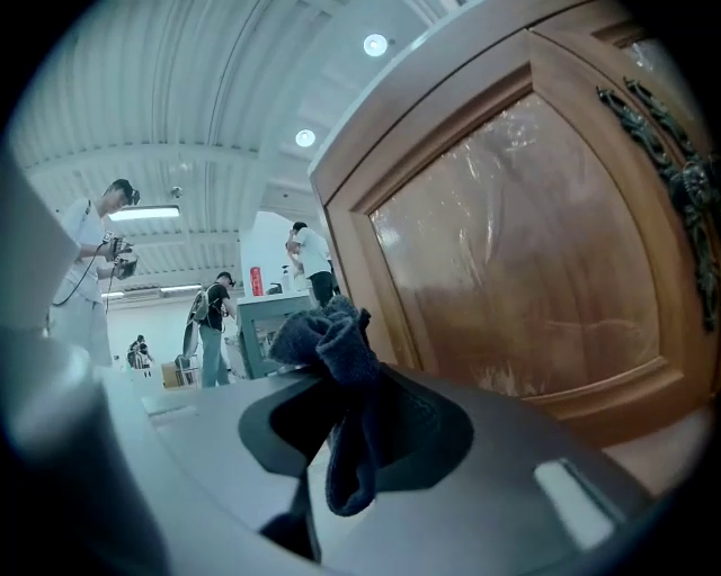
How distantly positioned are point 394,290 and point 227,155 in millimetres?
2667

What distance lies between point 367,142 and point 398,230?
100 mm

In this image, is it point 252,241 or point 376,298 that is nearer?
point 376,298

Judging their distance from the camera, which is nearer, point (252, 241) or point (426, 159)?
point (426, 159)

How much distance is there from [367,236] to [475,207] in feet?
0.325

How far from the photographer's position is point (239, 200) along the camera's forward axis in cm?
240.3

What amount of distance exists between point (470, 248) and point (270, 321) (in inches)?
39.59

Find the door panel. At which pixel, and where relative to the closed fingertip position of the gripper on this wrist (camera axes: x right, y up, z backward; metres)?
(517, 248), offset (0.104, 0.074, 0.023)

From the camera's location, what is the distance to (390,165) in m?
0.133

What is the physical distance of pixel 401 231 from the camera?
0.464 feet

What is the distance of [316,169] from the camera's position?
0.695ft

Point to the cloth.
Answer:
(337, 336)

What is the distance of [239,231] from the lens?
2943mm

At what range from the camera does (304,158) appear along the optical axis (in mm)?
5372

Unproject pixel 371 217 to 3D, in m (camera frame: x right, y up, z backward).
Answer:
(0.009, 0.065, -0.164)

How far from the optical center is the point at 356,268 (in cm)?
17.4

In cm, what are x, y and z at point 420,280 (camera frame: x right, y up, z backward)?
(4.7, 0.1, -13.4)

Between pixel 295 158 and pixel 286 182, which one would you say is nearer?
pixel 295 158

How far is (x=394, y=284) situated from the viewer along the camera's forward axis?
153 mm
